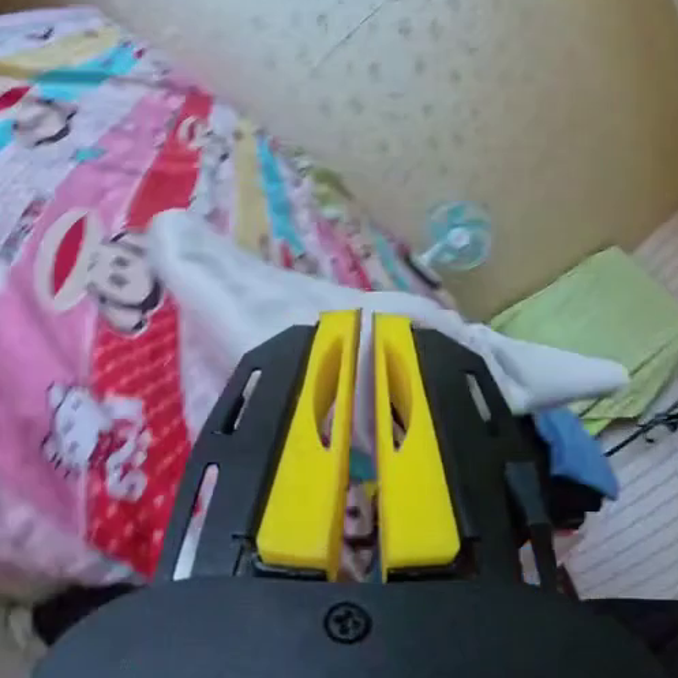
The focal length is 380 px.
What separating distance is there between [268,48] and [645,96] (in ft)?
6.636

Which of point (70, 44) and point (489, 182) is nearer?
point (70, 44)

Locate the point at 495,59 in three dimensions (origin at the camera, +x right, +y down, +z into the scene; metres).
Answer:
(0.657, -1.195, 1.291)

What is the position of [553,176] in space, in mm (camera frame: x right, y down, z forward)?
(1135, -861, 1736)

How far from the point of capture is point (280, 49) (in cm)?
118.1

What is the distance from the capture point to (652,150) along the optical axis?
1.685 metres

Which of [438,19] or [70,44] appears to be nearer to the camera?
[70,44]

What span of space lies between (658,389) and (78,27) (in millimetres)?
3020

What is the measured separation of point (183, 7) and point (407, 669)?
1662 mm

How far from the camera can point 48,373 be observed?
278mm

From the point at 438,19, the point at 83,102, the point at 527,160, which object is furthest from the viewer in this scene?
the point at 527,160

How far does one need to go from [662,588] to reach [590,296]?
180.5 centimetres

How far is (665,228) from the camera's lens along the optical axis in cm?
209.5

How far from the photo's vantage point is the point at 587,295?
6.815 feet

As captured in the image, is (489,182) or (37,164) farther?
(489,182)

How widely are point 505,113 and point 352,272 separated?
1176mm

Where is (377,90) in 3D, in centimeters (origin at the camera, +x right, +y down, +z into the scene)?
(14.2, -99.6, 134.7)

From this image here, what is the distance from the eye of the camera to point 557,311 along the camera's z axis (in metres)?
2.143

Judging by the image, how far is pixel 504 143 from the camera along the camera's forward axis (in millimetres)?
1580

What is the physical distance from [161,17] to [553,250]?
2318 mm

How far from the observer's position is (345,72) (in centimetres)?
127.9

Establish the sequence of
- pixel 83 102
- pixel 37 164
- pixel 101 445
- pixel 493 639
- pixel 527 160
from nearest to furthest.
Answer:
pixel 493 639, pixel 101 445, pixel 37 164, pixel 83 102, pixel 527 160

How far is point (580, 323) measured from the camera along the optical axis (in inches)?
79.95
